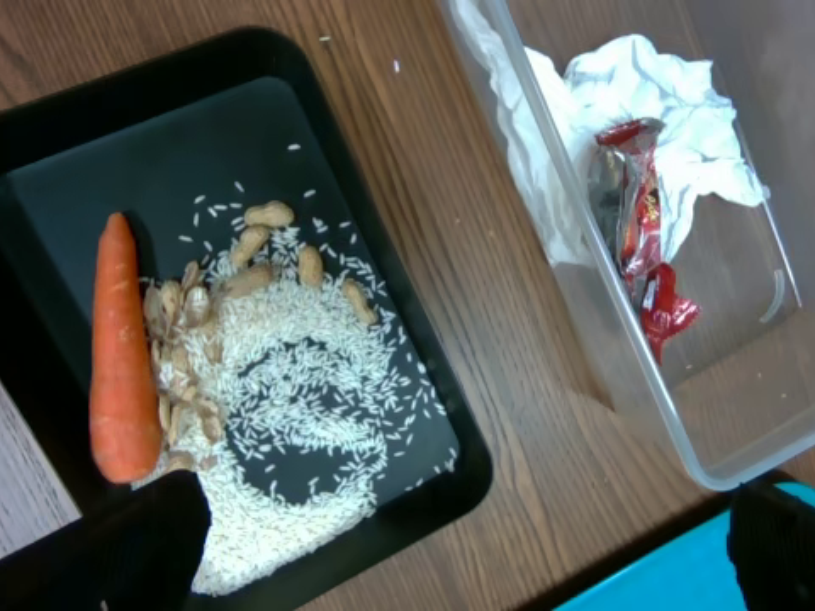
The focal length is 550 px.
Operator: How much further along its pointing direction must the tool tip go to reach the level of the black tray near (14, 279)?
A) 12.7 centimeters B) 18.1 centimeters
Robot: B)
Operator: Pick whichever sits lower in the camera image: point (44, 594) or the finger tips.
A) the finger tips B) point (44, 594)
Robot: B)
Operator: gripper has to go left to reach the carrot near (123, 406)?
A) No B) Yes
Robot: B)
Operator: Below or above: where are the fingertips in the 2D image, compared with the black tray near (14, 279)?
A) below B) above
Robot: A)
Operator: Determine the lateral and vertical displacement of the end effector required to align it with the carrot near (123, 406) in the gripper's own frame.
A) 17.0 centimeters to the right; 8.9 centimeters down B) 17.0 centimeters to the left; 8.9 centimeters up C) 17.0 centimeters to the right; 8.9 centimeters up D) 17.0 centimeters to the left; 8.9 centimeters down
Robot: D)
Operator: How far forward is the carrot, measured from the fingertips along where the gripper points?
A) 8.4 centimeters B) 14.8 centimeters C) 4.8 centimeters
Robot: B)
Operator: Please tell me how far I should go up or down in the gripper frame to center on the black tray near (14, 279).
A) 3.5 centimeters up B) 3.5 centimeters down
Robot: B)
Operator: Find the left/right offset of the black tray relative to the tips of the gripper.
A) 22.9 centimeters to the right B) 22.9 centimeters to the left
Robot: B)
